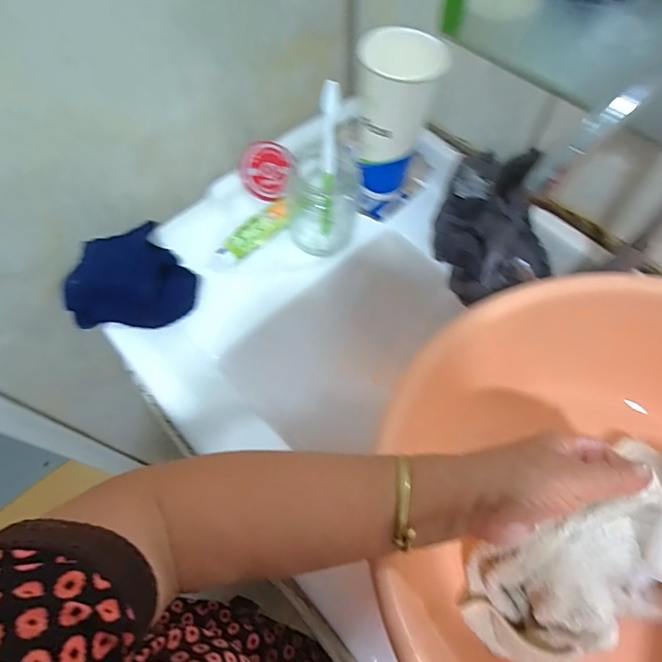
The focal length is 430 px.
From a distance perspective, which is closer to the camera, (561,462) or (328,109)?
(561,462)

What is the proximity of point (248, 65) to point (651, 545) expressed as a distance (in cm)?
58.0

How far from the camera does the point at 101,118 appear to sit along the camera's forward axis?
439 millimetres

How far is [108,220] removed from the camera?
1.650ft

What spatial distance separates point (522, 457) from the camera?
10.01 inches

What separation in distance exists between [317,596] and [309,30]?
607 mm

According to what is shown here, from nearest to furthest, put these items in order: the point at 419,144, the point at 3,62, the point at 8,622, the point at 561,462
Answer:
the point at 8,622, the point at 561,462, the point at 3,62, the point at 419,144

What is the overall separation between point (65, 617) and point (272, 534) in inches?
4.11

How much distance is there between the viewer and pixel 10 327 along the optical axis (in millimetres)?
515

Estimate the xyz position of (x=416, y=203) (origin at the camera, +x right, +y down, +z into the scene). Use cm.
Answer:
(11.3, -16.9, 56.4)

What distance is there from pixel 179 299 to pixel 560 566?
42.1cm

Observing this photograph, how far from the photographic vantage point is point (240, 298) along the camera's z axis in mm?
491

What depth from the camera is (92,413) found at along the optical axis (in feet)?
2.282

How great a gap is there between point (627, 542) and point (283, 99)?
1.874 ft

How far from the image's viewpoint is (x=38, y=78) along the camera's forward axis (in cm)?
38.9

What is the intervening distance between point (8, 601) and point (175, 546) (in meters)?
0.081

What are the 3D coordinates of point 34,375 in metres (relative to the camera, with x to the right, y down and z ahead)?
(-0.410, 0.061, 0.590)

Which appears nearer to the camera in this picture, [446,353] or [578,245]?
[446,353]

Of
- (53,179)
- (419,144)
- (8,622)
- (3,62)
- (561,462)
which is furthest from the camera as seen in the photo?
(419,144)

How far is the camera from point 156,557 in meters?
0.225

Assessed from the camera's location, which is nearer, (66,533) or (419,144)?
(66,533)

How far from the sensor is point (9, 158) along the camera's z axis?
412 millimetres

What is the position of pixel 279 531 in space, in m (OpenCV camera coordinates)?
(-0.030, 0.115, 0.245)
